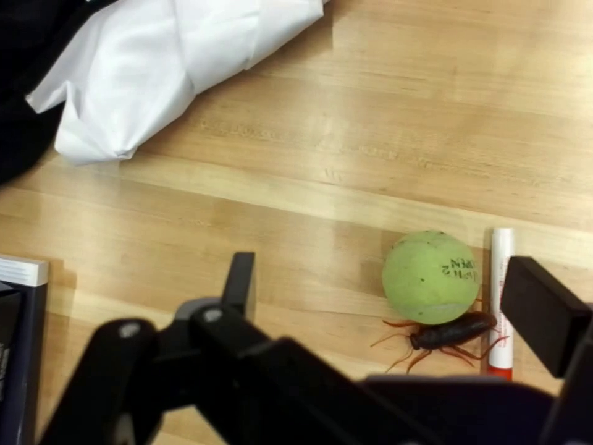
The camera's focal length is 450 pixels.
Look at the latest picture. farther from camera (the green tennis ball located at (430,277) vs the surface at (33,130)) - The surface at (33,130).
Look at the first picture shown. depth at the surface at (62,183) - 40.6 centimeters.
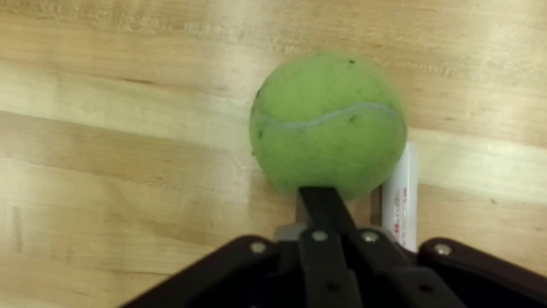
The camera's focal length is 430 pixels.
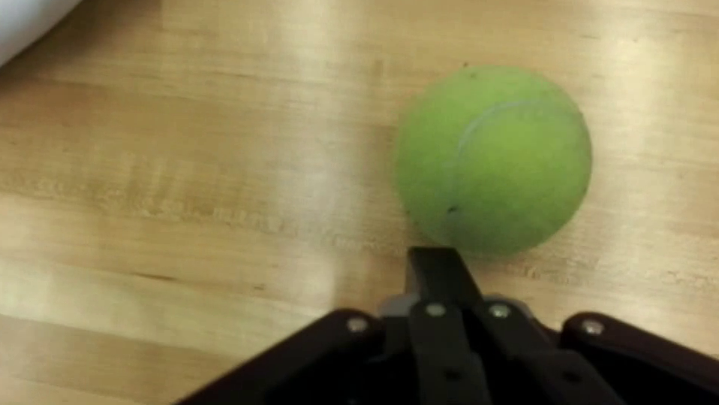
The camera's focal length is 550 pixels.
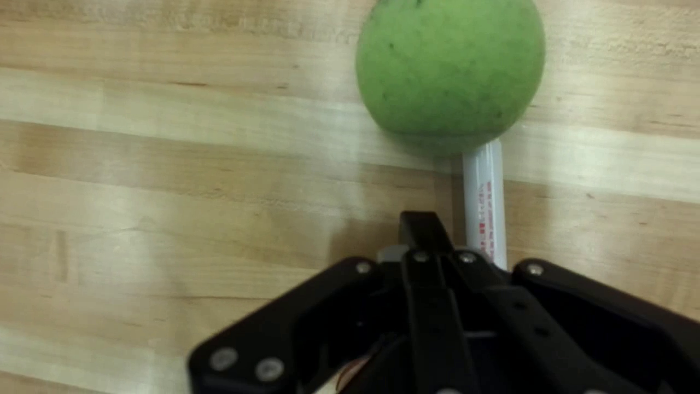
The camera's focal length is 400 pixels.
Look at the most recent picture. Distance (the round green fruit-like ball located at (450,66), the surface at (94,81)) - 17.7 centimeters.
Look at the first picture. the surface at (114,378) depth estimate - 8.9 centimeters.
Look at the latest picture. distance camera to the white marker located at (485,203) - 16.0 centimeters.
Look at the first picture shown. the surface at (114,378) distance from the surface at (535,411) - 8.1 centimeters.
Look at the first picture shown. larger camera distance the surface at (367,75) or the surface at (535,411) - The surface at (367,75).
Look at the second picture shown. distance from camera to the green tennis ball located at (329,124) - 14.6 centimeters.
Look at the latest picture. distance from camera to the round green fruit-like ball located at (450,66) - 11.6 centimeters.
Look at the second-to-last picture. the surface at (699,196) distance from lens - 21.6 centimeters.
